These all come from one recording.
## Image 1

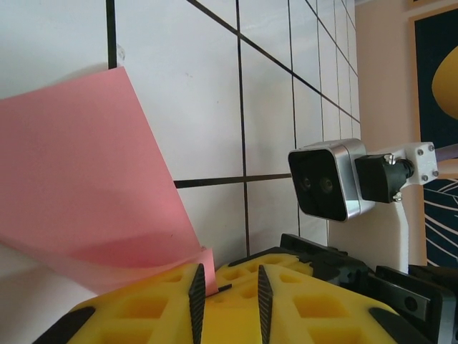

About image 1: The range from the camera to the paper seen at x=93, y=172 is 10.4 centimeters.
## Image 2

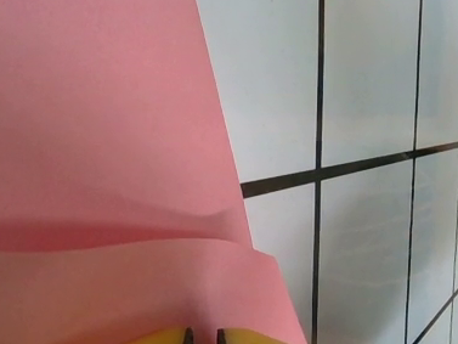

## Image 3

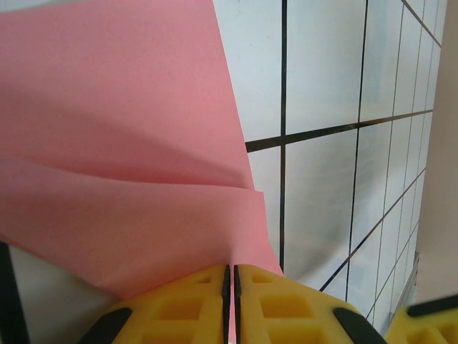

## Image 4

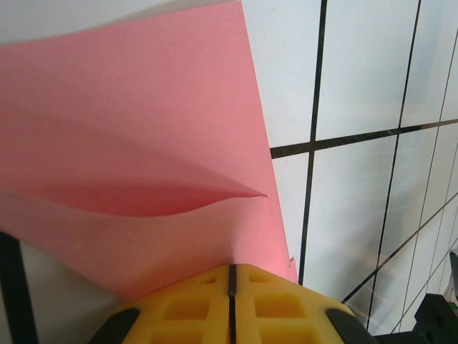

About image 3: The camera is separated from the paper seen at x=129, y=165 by 6.8 centimeters.
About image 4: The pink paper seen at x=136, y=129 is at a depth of 6.3 centimeters.
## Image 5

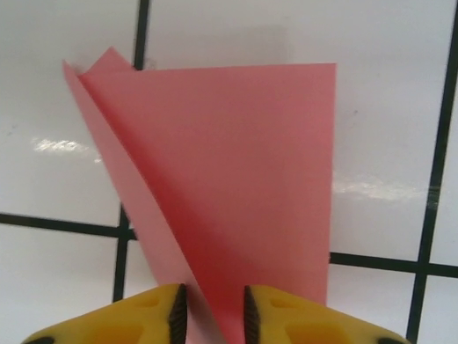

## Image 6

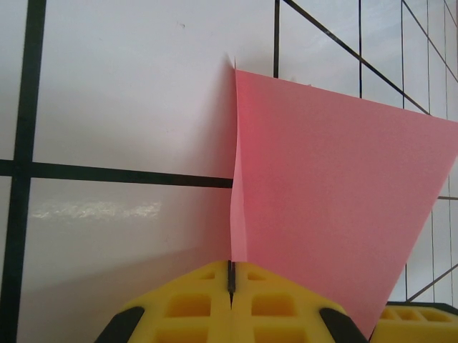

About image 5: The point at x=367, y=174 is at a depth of 11.5 centimeters.
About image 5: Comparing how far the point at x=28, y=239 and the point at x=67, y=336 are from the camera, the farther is the point at x=28, y=239.
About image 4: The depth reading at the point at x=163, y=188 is 7.1 centimeters.
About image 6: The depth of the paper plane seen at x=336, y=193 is 11.2 centimeters.
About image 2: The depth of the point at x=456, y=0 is 27.4 centimeters.
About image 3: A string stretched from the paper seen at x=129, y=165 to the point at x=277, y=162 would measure 6.8 centimeters.
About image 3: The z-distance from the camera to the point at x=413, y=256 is 52.3 centimeters.
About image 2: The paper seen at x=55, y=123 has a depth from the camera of 7.3 centimeters.
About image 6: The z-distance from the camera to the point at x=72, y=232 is 7.8 centimeters.
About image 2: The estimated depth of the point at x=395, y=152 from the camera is 20.9 centimeters.
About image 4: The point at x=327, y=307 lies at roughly 6.4 centimeters from the camera.
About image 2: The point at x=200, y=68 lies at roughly 10.0 centimeters from the camera.
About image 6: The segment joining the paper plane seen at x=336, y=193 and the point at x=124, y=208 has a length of 7.9 centimeters.
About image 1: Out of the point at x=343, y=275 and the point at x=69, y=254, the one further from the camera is the point at x=343, y=275.
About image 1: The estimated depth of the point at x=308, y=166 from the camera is 16.4 centimeters.
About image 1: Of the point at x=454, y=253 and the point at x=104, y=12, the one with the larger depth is the point at x=454, y=253.
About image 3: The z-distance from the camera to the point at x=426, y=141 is 46.2 centimeters.
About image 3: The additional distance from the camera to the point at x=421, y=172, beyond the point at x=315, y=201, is 31.0 centimeters.
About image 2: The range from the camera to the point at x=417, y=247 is 24.7 centimeters.
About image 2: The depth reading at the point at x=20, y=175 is 6.9 centimeters.
